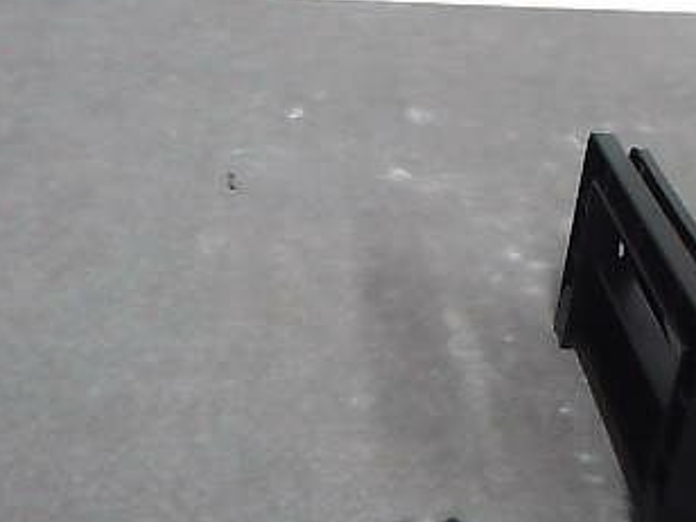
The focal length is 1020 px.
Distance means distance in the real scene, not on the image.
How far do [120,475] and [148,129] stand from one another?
25.0 centimetres

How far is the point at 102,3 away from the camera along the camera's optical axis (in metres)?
0.686

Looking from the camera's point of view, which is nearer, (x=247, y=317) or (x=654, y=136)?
(x=247, y=317)

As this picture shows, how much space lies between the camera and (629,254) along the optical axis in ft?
0.969

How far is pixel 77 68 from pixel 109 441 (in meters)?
0.320

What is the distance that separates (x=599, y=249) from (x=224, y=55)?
1.131 feet

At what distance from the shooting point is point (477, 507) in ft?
0.960

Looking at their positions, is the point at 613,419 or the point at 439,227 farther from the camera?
the point at 439,227

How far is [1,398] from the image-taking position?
33.2 centimetres

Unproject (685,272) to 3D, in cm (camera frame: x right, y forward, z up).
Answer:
(8.6, 25.6, -0.3)

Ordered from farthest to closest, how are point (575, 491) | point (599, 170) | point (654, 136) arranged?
point (654, 136)
point (599, 170)
point (575, 491)

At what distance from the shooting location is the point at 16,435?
31.8 centimetres

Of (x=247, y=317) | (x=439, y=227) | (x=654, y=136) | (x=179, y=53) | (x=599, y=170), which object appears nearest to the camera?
(x=599, y=170)

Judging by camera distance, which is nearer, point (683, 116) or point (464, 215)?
point (464, 215)

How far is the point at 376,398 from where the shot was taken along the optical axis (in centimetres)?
33.5

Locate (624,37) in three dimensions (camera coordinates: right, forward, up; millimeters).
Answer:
(184, 677, 149)

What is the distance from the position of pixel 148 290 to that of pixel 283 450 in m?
0.105

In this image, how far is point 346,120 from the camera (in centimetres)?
53.6

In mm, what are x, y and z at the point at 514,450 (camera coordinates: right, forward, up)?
(52, 314, -59)

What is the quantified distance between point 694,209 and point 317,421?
0.757ft

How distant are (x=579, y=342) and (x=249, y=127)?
0.232 meters

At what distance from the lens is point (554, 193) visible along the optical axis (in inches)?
18.64

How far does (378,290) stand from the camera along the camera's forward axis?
39.3 cm
